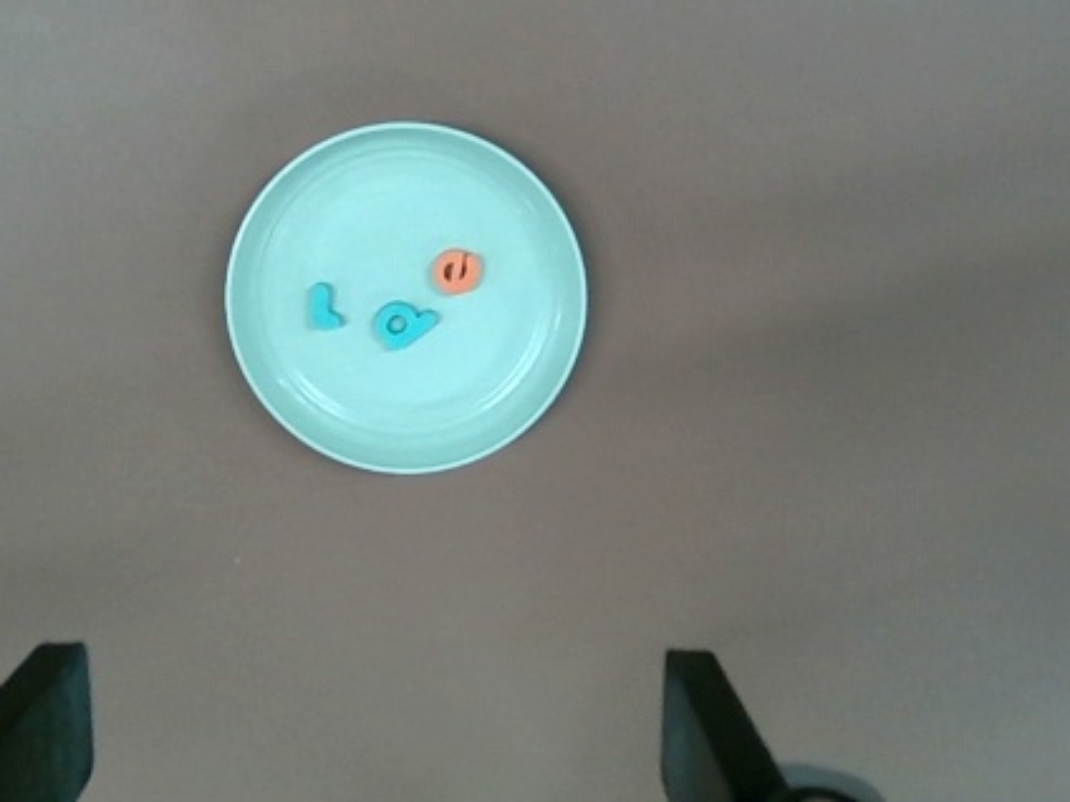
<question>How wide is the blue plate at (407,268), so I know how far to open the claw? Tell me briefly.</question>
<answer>To fit around the blue plate at (407,268), the fingers should spread 0.197 meters.</answer>
